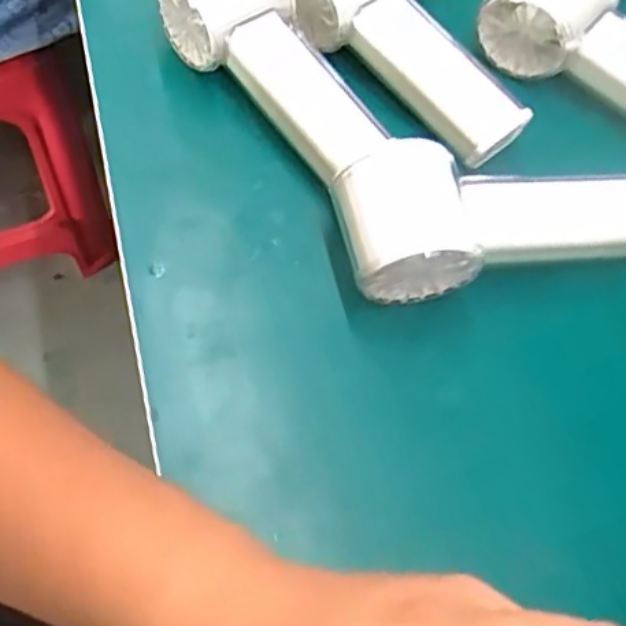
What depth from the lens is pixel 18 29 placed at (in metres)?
0.708

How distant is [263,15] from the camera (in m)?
0.403

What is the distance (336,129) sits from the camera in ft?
1.468

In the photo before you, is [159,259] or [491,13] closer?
[159,259]

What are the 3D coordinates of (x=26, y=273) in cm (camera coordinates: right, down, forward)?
(-41.2, -5.5, 109.4)

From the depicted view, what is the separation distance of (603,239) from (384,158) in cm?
11.0

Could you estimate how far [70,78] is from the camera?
83.9cm

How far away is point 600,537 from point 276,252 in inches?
7.22

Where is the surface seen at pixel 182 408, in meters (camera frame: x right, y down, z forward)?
(-0.058, 0.042, 0.352)

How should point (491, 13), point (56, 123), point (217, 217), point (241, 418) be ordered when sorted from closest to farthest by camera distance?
point (241, 418) → point (217, 217) → point (491, 13) → point (56, 123)

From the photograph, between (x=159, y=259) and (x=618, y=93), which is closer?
(x=159, y=259)

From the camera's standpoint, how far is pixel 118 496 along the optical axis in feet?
0.870

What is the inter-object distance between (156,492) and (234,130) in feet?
0.724

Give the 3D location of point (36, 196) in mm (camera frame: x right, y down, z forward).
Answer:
(-458, -191, 1247)

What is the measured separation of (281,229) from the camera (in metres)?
0.400

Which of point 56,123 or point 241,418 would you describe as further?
point 56,123

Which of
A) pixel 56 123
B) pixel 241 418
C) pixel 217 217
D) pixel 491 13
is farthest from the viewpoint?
pixel 56 123

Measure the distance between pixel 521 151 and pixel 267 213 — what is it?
6.69 inches

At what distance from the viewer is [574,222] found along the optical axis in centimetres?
38.7

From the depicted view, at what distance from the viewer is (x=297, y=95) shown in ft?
1.430

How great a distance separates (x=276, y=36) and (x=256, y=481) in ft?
0.756

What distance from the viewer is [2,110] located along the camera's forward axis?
83.9 cm

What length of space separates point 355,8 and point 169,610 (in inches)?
12.34
